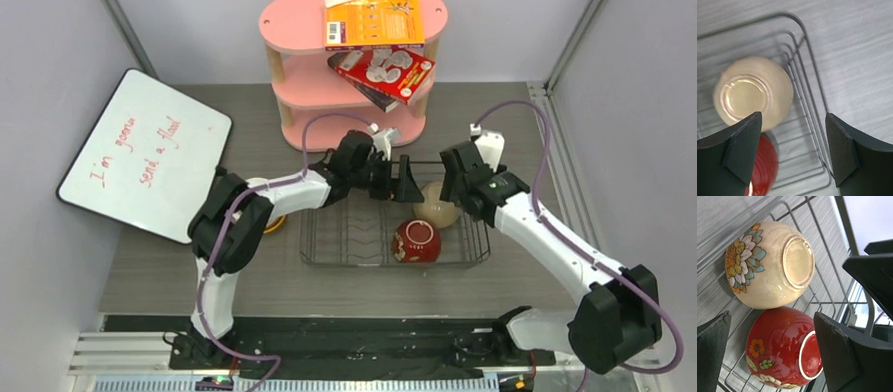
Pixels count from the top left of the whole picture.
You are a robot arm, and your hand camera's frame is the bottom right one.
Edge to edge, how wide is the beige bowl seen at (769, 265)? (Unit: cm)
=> 9.9
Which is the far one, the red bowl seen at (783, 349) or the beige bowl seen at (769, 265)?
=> red bowl
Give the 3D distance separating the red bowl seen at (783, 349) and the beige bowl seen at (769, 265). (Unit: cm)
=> 9.4
